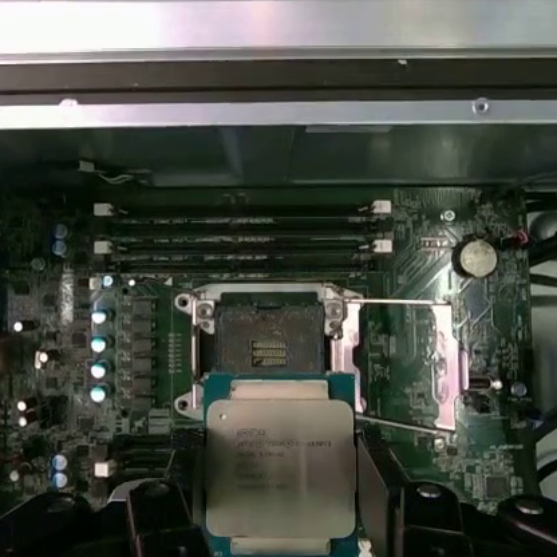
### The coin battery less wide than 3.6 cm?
yes

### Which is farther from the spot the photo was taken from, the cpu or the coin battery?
the coin battery

